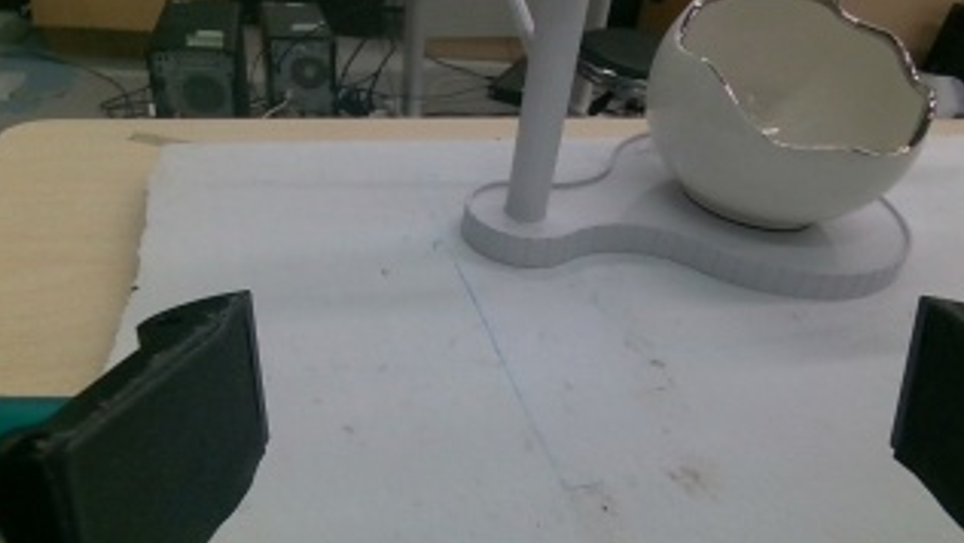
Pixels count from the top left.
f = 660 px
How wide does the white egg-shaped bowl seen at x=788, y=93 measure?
4.9 in.
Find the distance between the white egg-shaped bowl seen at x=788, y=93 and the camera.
14.5 in.
